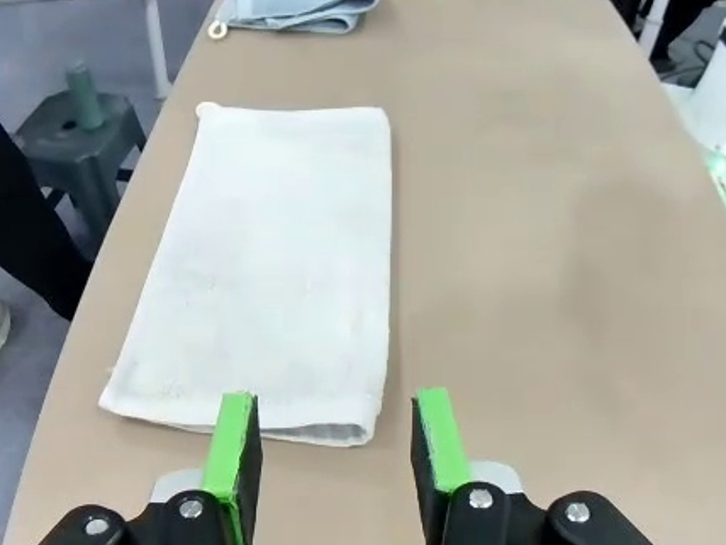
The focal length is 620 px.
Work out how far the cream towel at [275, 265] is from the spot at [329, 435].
They're about 15.0 centimeters apart.
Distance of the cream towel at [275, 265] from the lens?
Approximately 48.2 centimeters.
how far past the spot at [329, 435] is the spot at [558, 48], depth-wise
35.6 centimeters more distance.
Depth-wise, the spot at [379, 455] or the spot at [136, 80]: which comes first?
Looks like the spot at [379, 455].
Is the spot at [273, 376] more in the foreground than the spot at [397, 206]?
Yes
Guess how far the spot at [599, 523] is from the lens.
It's 9.6 centimeters away.
